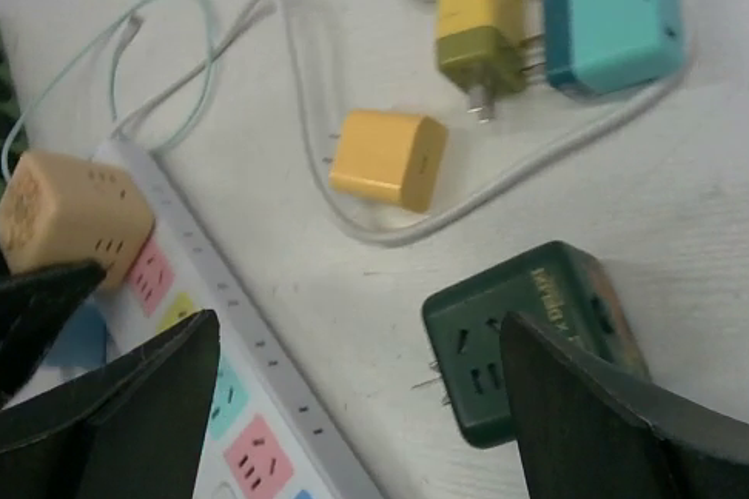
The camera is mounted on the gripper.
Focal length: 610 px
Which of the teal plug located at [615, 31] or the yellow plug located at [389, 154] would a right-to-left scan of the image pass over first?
The teal plug
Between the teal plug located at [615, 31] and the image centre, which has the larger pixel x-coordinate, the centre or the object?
The object
